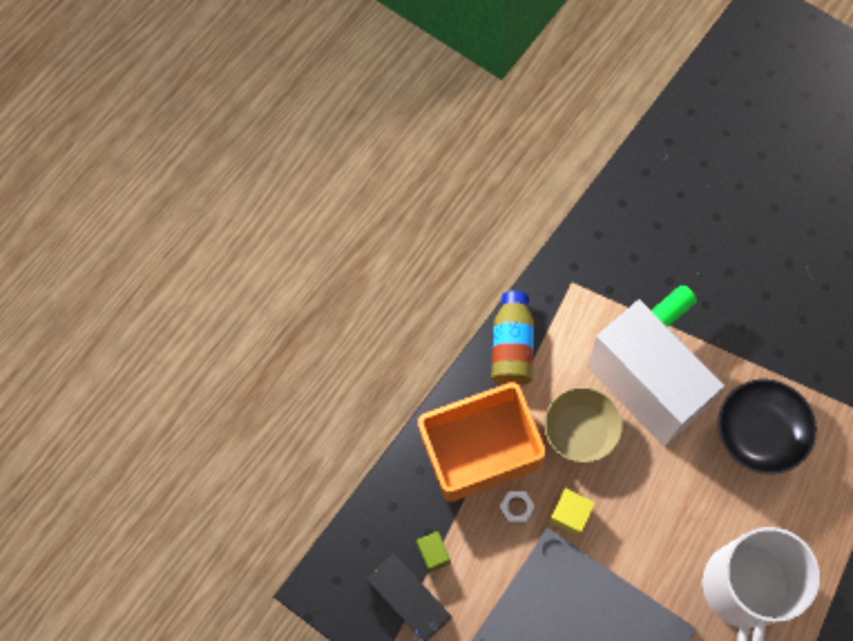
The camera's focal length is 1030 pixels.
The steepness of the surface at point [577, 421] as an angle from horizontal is 1°.
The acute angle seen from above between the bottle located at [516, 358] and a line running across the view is 86°.
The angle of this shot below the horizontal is 69°.
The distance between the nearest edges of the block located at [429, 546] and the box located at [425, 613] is 14 mm.
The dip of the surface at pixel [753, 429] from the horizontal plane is 0°.
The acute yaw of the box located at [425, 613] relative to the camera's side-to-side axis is 47°.
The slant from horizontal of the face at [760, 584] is 0°.
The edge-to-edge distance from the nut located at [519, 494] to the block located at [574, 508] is 21 mm.
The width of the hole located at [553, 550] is 23 mm.
